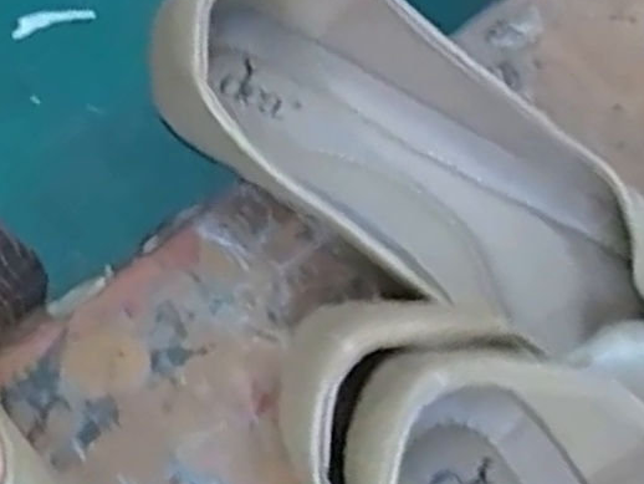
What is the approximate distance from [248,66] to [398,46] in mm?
55

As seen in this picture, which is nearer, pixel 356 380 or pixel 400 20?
pixel 356 380

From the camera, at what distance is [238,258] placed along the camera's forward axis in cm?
34.4

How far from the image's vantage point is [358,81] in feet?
1.196

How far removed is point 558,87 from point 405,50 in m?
0.083

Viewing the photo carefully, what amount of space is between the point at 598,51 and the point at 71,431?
0.836 feet

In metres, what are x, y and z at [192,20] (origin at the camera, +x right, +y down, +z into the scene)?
(-0.042, -0.070, 0.306)

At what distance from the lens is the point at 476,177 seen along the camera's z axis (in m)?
0.366

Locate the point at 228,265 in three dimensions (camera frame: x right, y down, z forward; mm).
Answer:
(-34, 8, 342)

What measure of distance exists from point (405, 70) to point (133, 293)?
0.125m

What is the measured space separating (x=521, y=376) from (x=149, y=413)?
0.124 metres

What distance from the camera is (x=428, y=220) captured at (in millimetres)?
353

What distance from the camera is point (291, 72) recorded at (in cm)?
36.6

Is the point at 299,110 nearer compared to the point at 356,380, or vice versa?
the point at 356,380

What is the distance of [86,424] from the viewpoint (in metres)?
0.310

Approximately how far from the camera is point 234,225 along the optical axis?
0.349 meters

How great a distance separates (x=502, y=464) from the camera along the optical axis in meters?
0.285

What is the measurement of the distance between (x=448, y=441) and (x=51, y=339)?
0.438ft

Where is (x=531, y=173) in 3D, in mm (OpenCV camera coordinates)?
(72, -24, 362)

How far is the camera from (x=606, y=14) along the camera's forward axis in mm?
418
